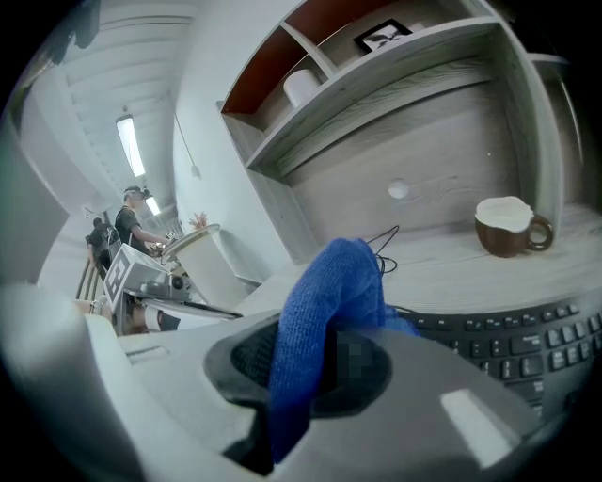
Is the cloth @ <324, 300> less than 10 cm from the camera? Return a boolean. True
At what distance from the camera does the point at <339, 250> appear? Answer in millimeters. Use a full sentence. Seen from the camera, the point at <339, 250> lies at a depth of 98 mm.
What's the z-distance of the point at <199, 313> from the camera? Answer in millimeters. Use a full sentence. From the lens, the point at <199, 313> is about 107 mm away.
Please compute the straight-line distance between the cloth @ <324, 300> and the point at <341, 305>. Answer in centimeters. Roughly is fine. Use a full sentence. The direct distance between the cloth @ <324, 300> and the point at <341, 305> works out to 2 cm.
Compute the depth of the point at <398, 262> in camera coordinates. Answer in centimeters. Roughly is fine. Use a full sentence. The distance from the camera to the point at <398, 262> is 24 cm.
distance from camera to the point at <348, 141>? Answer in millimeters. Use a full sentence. The distance between the lens and the point at <348, 141> is 302 mm.
